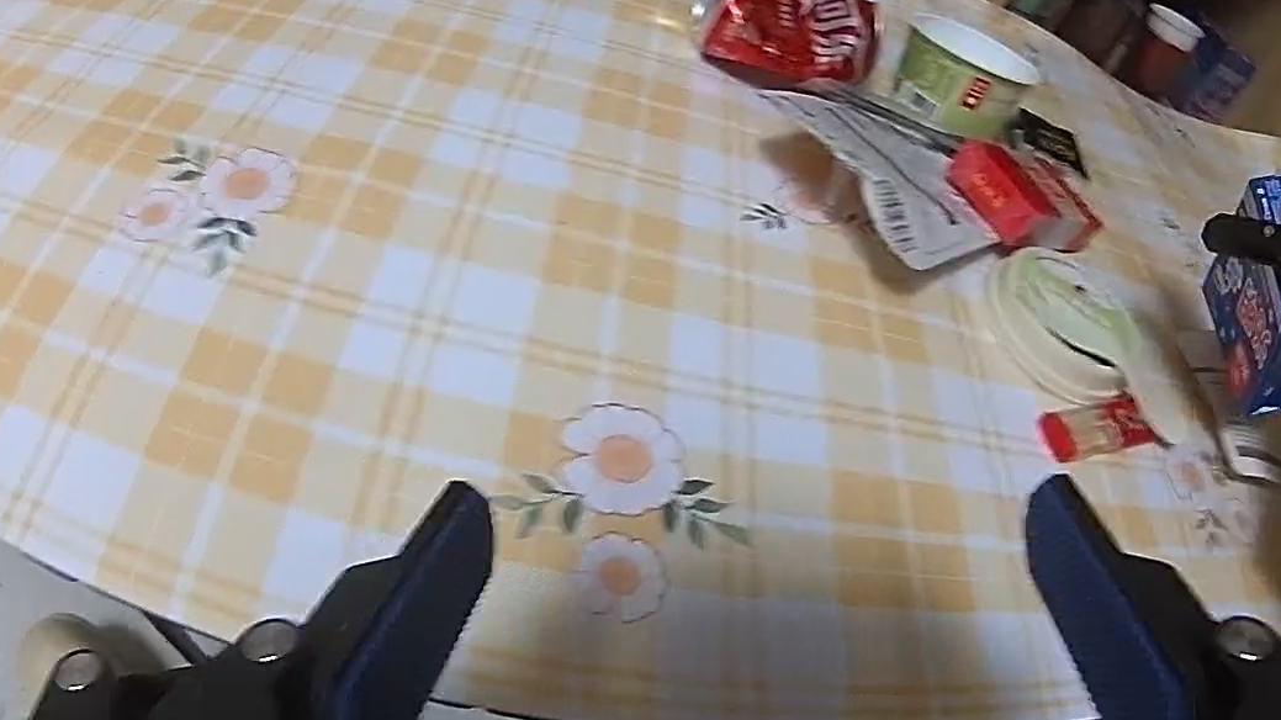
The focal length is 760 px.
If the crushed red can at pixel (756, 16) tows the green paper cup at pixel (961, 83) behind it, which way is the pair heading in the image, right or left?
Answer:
left
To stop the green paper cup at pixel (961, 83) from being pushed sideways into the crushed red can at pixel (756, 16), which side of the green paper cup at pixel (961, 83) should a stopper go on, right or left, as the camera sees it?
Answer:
left
